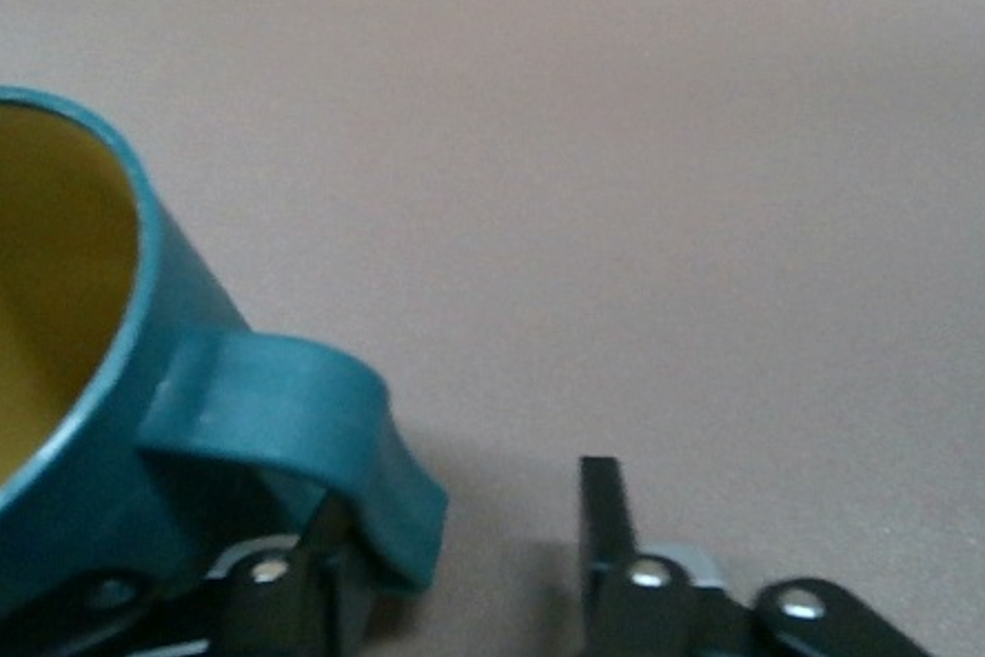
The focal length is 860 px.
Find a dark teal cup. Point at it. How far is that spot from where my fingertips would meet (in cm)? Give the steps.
Where the fingertips would meet: at (480, 534), depth ≈ 16.4 cm
Dark teal cup: at (136, 438), depth ≈ 10.8 cm
Forward = object depth - fingertip depth = 10.8 - 16.4 = -5.6 cm
Right of the fingertips ≈ -4.0 cm
Down from the fingertips ≈ -3.3 cm
Straight-line distance = √(forward² + right² + down²) = √((-5.6)² + (-4.0)² + (-3.3)²) = 7.6 cm
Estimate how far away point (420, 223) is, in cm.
23.2
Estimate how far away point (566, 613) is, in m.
0.17
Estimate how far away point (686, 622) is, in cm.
11.0
